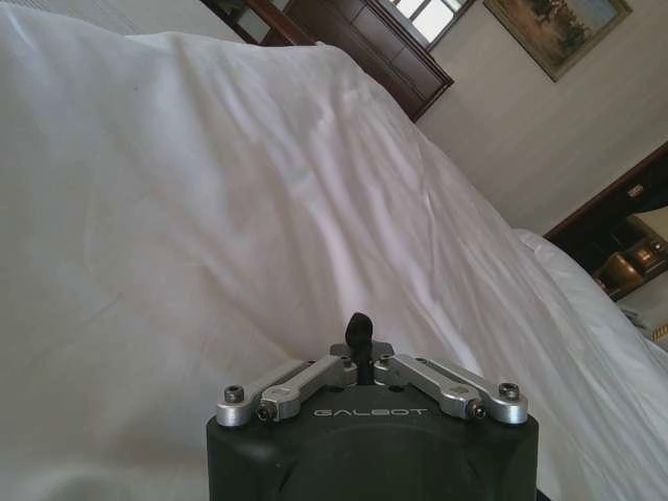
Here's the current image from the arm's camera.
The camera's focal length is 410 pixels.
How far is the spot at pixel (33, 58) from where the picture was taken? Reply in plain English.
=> The spot at pixel (33, 58) sits about 8 inches away.
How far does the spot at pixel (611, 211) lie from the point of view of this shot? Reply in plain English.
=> 129 inches.
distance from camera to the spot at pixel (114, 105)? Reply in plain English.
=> I'd say 9 inches.
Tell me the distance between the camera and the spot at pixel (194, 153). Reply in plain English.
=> Depth: 10 inches.
